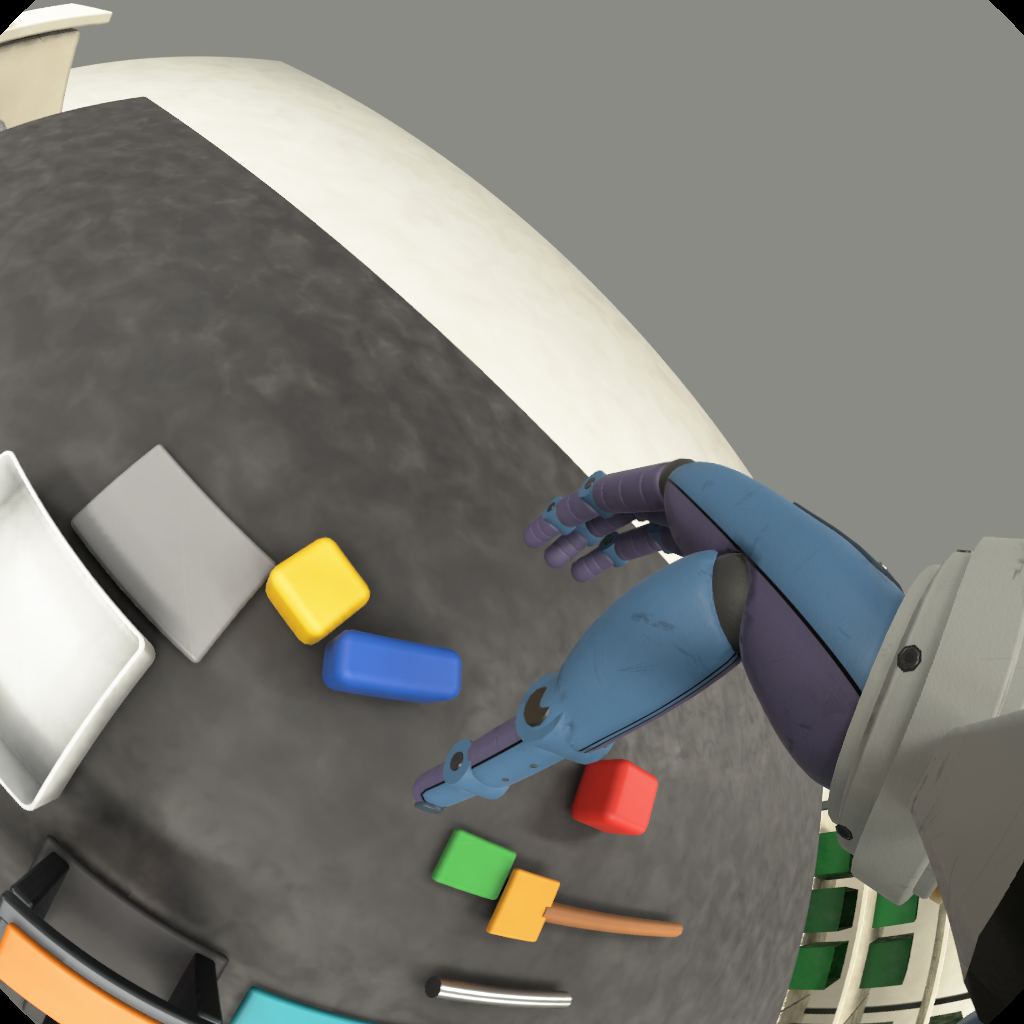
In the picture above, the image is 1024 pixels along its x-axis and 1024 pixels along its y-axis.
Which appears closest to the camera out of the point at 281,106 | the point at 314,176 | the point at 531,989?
the point at 531,989

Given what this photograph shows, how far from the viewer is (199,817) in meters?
0.152

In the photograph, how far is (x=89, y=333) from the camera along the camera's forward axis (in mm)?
202

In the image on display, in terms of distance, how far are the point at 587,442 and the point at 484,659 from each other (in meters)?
1.934

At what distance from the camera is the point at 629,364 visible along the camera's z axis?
3.159 m

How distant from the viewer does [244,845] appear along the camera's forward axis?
15.9 cm

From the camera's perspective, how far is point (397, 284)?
176.6 centimetres

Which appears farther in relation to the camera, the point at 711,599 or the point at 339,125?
the point at 339,125

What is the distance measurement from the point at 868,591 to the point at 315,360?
415 mm

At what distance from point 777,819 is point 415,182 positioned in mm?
3860

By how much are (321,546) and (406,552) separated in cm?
9.4

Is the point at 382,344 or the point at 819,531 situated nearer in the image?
the point at 819,531

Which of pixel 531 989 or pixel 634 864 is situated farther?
pixel 634 864

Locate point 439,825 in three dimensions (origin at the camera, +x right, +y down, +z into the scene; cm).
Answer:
(-5.2, 22.4, 24.1)

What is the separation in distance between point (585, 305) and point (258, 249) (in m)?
3.307

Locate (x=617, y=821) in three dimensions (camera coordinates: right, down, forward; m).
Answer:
(0.086, 0.253, 0.273)

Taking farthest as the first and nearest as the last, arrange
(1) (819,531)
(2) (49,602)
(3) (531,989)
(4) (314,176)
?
1. (4) (314,176)
2. (3) (531,989)
3. (2) (49,602)
4. (1) (819,531)

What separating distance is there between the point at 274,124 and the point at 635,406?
3495mm

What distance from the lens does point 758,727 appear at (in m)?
0.576

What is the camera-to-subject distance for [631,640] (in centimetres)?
8.4

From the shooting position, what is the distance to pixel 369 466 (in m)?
0.342

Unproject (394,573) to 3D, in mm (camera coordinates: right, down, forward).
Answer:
(-91, 48, 316)

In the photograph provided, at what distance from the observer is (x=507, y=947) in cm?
20.7
